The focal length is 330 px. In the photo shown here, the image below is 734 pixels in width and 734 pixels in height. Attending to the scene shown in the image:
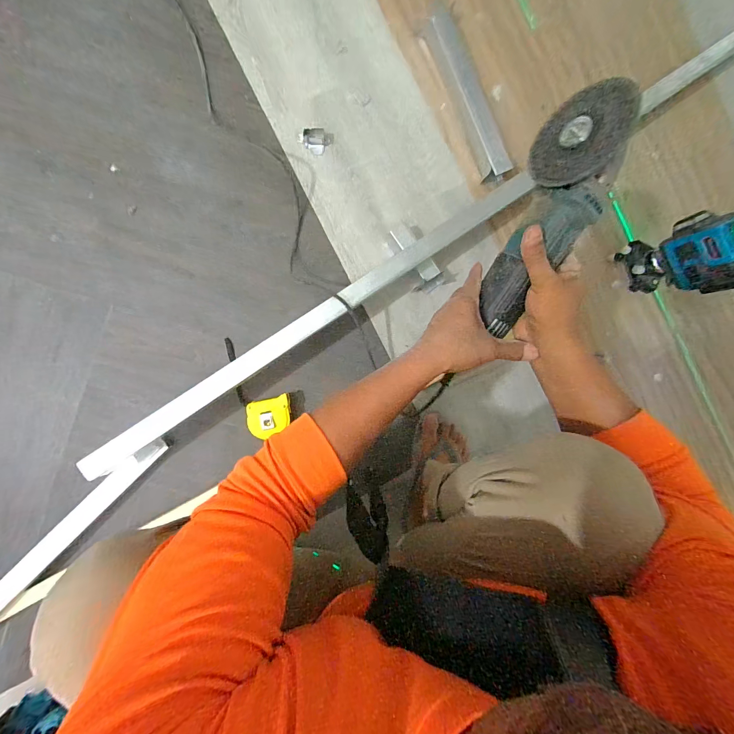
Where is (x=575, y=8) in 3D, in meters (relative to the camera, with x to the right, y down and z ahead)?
(0.431, -0.740, 0.688)

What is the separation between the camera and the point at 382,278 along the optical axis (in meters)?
0.590

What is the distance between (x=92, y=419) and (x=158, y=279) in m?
0.292

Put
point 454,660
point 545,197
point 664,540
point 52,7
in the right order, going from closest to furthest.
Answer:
point 664,540 < point 454,660 < point 545,197 < point 52,7

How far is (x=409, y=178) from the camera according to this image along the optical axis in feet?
2.205

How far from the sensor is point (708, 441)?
0.739 m

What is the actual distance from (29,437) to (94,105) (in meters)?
0.634

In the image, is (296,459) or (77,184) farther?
(77,184)

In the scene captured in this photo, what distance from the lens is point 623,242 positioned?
26.90 inches

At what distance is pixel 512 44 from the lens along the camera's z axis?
2.307 feet

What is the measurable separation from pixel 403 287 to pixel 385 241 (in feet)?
0.323

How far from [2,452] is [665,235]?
128.6cm

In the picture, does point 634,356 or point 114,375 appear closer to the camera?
point 114,375

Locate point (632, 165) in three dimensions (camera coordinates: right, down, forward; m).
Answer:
(0.641, -0.487, 0.804)

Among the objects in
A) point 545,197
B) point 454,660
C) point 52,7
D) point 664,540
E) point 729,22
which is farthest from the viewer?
point 729,22

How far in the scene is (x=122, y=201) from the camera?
0.632m

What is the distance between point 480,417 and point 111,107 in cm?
93.8

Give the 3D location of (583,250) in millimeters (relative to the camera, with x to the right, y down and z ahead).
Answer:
(460, -247, 707)

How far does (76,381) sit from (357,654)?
695 millimetres

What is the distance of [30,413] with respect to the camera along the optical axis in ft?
2.030

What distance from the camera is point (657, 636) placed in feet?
0.739

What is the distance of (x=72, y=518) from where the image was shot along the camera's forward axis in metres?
0.603

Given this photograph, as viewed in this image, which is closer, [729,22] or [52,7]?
[52,7]
